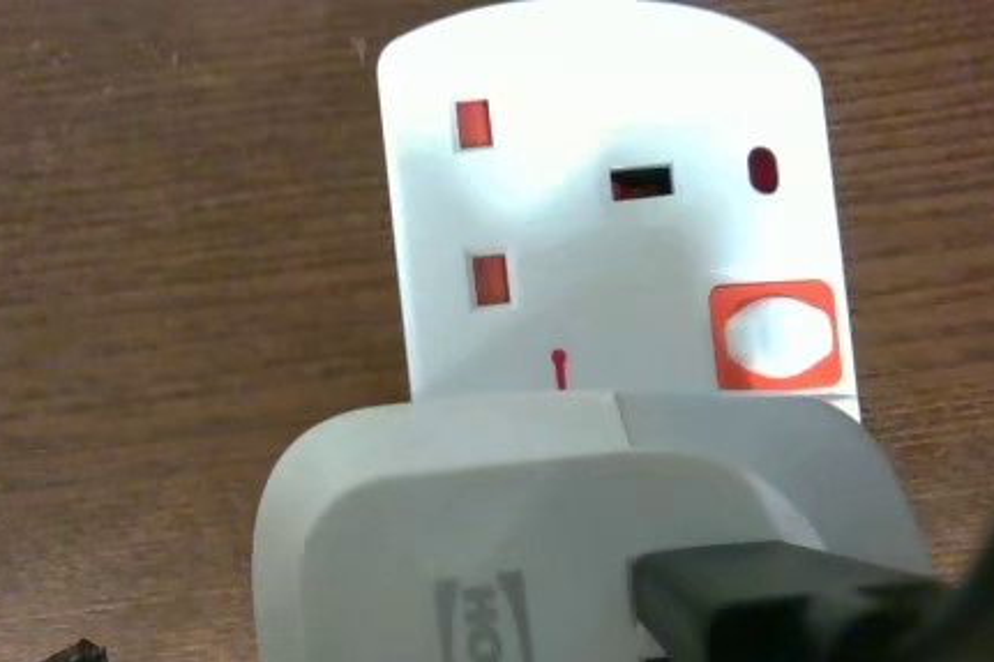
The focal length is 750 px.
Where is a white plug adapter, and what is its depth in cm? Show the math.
Pixel: (605, 128)
Edges: (393, 208), (836, 208)
Span in the image = 836 - 393 = 443 px
Physical span: about 6.8 cm
Depth = focal length * physical span / span in the image = 750 * 6.8 / 443 = 11.5 cm
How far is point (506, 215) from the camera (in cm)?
11.3
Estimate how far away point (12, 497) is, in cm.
14.1
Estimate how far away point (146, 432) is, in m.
0.141
